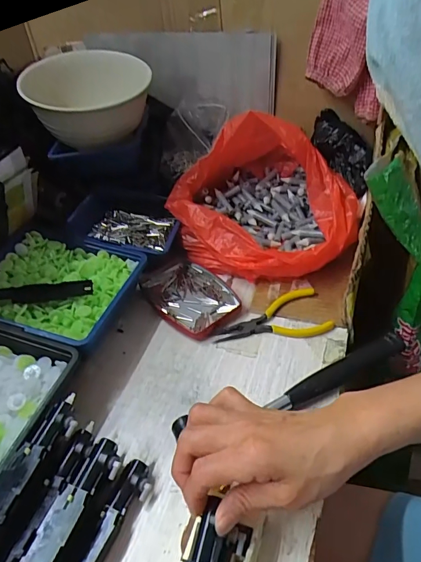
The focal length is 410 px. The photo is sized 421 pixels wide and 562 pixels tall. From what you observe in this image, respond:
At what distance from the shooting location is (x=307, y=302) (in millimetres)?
465

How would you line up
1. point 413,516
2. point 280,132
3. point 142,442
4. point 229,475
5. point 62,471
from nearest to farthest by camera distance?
point 229,475 < point 62,471 < point 142,442 < point 413,516 < point 280,132

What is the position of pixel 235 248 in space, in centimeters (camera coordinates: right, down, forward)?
(2.9, -3.8, 48.2)

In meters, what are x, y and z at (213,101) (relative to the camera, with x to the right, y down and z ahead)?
(0.004, -0.269, 0.621)

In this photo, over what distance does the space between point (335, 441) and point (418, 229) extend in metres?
0.255

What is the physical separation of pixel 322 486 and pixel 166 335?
23.9 centimetres

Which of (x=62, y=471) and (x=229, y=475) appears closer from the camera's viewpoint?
(x=229, y=475)

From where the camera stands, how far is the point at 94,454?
0.320m

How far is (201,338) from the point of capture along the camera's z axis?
444mm

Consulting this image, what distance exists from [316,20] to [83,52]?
326 mm

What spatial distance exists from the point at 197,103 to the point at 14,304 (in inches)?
15.99

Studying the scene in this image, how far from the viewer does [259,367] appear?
410 millimetres

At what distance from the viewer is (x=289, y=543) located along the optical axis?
0.971 feet

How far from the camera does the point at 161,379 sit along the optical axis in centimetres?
41.2

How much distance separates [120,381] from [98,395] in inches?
0.99

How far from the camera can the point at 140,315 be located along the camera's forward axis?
18.80 inches

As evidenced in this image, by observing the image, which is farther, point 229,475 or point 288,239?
point 288,239

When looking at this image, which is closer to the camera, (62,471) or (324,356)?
(62,471)

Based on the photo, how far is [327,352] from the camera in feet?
1.362

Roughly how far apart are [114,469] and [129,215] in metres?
0.362

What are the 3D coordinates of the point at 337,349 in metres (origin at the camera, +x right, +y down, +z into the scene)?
(0.128, 0.069, 0.417)

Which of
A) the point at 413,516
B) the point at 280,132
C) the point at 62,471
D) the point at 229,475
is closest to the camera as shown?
the point at 229,475

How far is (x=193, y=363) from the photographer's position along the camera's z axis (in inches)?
16.74
